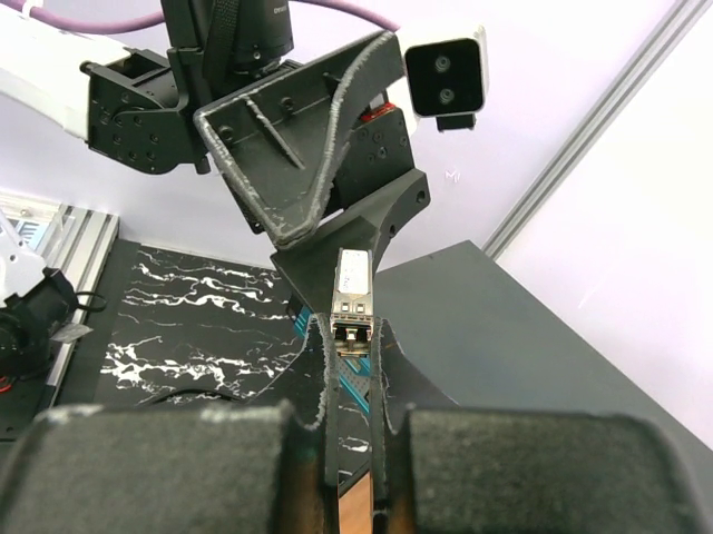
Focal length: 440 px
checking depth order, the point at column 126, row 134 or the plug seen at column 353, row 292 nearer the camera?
That's the plug seen at column 353, row 292.
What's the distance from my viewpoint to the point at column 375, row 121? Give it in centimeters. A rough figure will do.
Somewhere near 23 centimeters.
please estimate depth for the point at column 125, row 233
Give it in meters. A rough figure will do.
Approximately 0.79 meters.
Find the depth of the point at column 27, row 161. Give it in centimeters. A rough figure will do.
Looks like 67 centimeters.
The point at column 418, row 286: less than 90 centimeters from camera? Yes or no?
Yes.
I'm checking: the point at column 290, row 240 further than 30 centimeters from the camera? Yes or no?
No.
